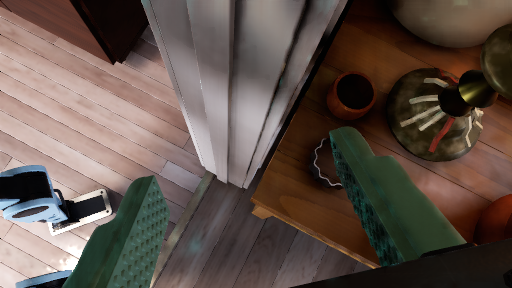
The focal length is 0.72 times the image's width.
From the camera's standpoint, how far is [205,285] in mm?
1181

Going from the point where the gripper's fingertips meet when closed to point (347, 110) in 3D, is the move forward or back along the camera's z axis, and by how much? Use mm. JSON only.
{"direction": "forward", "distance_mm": 209}

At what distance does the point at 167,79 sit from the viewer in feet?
4.367

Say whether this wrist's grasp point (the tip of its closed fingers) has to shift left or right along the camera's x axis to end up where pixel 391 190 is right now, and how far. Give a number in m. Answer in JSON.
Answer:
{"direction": "right", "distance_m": 0.041}

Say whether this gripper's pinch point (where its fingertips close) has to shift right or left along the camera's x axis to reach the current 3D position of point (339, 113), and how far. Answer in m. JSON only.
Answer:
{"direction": "right", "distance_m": 0.088}

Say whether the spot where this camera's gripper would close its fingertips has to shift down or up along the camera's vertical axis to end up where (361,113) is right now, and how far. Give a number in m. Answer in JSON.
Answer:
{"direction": "up", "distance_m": 0.042}

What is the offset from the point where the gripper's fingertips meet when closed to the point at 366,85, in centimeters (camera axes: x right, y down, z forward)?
(11.7, -7.2, 22.6)

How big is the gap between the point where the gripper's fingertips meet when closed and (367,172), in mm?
56

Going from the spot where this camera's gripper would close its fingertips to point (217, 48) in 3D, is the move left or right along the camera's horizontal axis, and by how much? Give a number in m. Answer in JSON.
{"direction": "left", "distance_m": 0.032}

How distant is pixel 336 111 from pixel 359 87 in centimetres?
4.3

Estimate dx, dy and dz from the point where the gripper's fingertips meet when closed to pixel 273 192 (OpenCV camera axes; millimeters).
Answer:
(21, 35, 211)

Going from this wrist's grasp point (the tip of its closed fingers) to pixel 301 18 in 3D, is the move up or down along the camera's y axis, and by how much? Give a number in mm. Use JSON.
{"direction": "up", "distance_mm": 104}

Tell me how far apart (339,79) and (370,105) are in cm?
4.0

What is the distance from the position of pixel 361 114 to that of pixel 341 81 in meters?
0.042

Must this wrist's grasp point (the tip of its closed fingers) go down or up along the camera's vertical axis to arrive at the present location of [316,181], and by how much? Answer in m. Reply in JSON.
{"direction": "down", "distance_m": 0.025}

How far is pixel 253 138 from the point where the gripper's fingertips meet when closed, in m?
0.454

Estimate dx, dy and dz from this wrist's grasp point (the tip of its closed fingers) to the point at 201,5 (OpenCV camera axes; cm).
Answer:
(-3.8, -11.9, 13.5)

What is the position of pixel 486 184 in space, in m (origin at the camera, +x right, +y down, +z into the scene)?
(0.238, 0.042, 0.382)

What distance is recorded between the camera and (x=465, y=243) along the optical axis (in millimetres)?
77

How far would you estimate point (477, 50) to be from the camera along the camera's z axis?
0.418m
